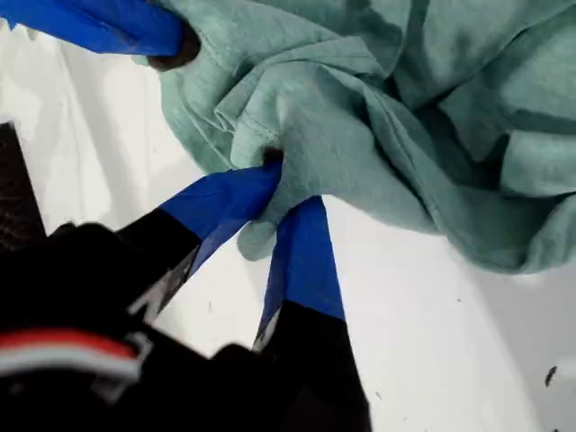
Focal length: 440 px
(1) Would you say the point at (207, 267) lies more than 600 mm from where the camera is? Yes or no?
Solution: no
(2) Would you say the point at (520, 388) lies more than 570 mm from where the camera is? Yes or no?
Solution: no
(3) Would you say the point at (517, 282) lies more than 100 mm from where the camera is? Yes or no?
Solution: yes
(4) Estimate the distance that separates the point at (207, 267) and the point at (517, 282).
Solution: 261 mm
